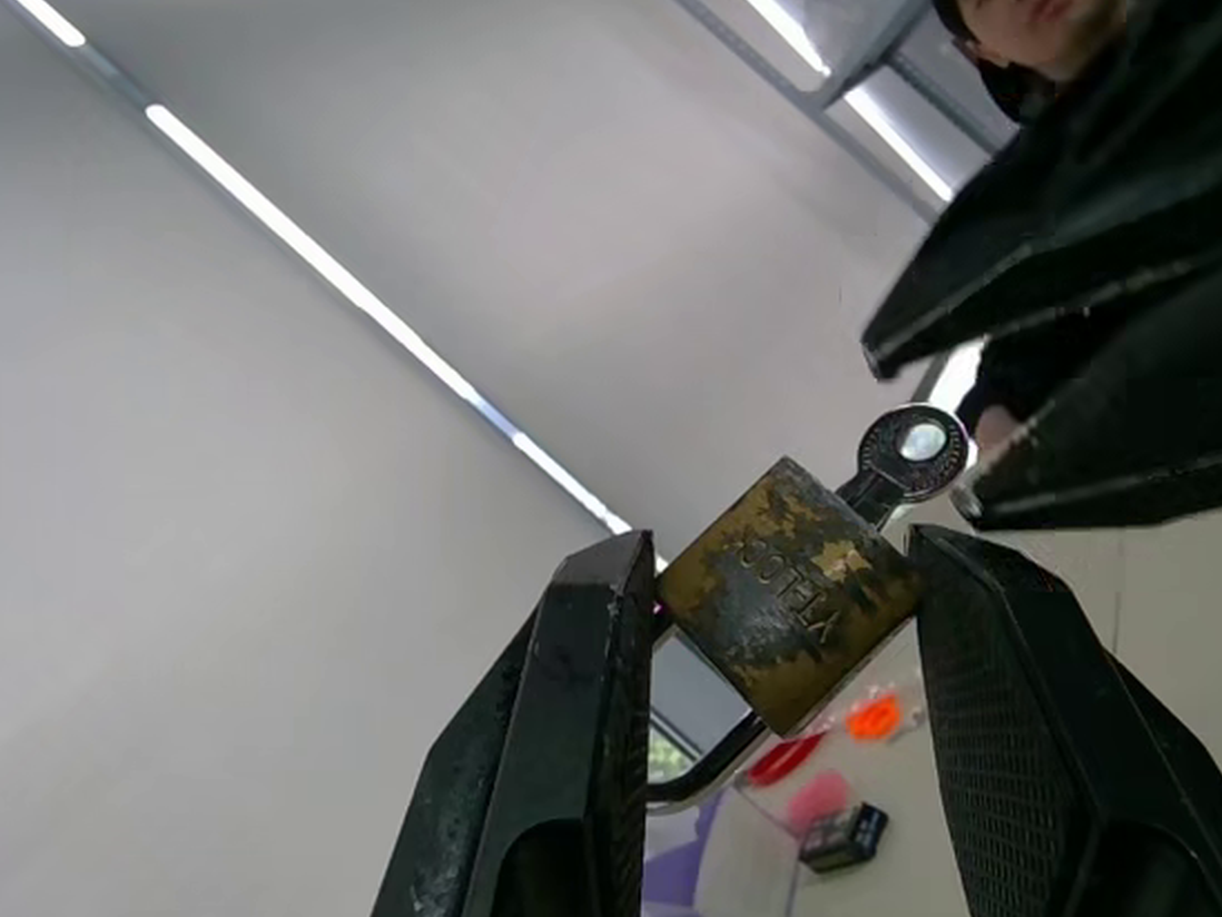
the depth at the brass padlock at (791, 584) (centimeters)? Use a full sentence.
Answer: Along the camera's viewing axis, the brass padlock at (791, 584) is 10.0 cm out.
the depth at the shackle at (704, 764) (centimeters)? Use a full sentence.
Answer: Along the camera's viewing axis, the shackle at (704, 764) is 11.1 cm out.
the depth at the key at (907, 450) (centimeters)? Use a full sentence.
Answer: Along the camera's viewing axis, the key at (907, 450) is 11.1 cm out.
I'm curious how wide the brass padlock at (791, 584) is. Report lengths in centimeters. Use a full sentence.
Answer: Side to side, the width of the brass padlock at (791, 584) is about 2.4 cm.
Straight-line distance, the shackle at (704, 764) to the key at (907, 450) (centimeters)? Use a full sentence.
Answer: The vector from the shackle at (704, 764) to the key at (907, 450) has a length of 4.7 cm.
